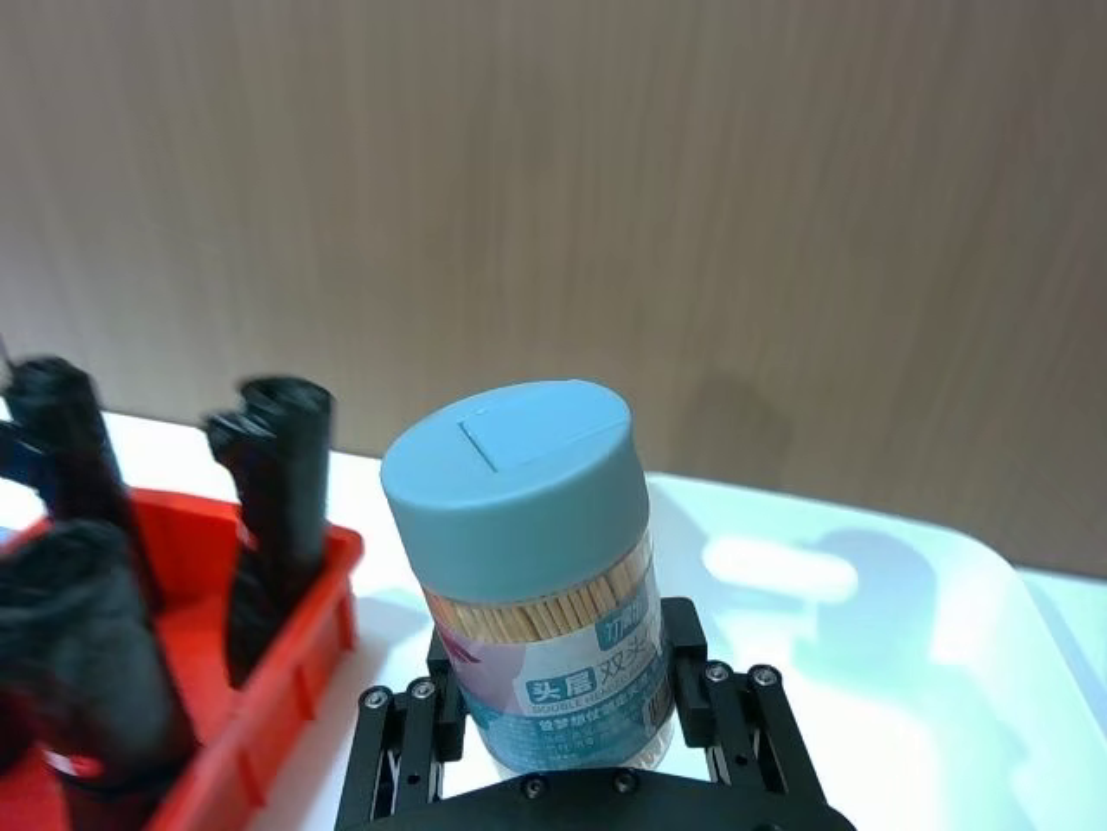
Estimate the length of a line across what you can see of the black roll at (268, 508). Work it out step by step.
Physical size ≈ 13.8 cm
Opposite edges: (268, 378), (268, 643)
Size in pixels = 643 − 378 = 265 px
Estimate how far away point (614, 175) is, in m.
0.418
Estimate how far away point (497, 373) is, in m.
0.505
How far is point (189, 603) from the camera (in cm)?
41.2
